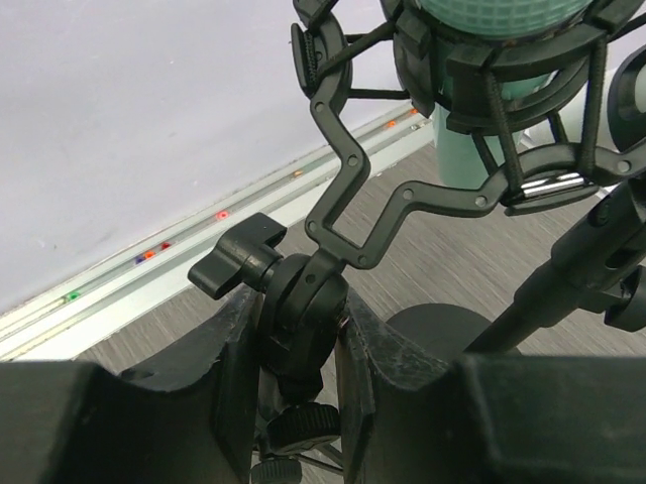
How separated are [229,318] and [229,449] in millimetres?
40

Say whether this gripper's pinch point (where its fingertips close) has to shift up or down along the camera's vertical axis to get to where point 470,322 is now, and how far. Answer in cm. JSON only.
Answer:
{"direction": "down", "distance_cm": 3.6}

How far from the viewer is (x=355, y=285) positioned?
0.330 meters

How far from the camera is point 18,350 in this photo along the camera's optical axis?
27.1 centimetres

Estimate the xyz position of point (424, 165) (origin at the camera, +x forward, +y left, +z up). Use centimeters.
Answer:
(41.8, -9.6, 7.2)

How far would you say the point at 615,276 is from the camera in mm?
164

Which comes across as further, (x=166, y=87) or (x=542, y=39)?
(x=166, y=87)

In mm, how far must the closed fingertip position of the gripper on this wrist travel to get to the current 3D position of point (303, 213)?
224

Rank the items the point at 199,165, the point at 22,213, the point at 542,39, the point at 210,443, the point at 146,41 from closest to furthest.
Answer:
the point at 210,443 < the point at 542,39 < the point at 146,41 < the point at 22,213 < the point at 199,165

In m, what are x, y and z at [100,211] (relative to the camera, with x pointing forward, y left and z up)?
(0.322, 0.169, 0.023)

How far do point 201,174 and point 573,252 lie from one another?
0.291m

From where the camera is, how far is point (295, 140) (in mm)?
428

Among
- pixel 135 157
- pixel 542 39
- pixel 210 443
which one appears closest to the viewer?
pixel 210 443

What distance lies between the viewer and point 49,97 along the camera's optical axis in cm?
23.9

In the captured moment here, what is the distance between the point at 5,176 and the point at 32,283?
10.2 centimetres

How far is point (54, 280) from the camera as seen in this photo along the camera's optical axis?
0.331m

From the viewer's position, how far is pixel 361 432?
71mm

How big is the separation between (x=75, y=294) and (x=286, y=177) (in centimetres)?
20.5

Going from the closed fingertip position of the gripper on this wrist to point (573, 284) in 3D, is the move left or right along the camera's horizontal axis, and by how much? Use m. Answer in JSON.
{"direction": "right", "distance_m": 0.106}

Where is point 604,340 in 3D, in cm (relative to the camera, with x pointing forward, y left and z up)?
(33.1, -21.0, -7.3)

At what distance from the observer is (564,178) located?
0.096 metres

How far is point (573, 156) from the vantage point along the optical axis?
0.095 m

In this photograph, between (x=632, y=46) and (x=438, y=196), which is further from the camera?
(x=632, y=46)

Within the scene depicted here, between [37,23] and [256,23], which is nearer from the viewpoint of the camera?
[37,23]

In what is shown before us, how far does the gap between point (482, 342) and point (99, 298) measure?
0.254 metres

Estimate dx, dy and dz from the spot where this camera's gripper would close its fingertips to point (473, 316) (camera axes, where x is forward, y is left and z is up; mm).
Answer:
(159, -114, -33)

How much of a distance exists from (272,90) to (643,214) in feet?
0.928
